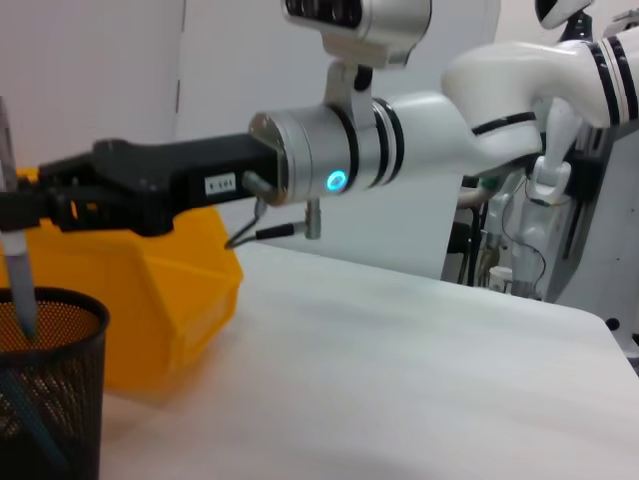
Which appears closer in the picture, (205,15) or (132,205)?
(132,205)

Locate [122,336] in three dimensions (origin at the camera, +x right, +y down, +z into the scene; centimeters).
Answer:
(-13.4, 6.6, 43.1)

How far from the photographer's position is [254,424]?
0.431 meters

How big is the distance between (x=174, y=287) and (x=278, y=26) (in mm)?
412

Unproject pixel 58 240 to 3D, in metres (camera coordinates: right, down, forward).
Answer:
(-0.174, -0.002, 0.418)

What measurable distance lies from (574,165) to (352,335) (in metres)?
1.525

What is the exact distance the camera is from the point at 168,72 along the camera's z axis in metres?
0.812

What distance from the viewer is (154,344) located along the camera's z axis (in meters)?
0.426

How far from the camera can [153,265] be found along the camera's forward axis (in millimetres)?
547

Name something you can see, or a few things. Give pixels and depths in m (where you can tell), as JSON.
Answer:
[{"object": "holder", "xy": [50, 391], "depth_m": 0.300}, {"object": "pen", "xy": [18, 279], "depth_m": 0.328}, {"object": "bin", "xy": [170, 301]}]

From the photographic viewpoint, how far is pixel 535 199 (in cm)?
176.8

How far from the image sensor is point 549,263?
193.2cm

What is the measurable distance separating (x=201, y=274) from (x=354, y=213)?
1.083 feet

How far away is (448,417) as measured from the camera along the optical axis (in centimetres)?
47.7

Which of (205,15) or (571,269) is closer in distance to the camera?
(205,15)

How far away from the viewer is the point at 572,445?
0.464 meters

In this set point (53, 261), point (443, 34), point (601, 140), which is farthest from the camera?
point (601, 140)

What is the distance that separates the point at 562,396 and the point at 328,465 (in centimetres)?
25.0
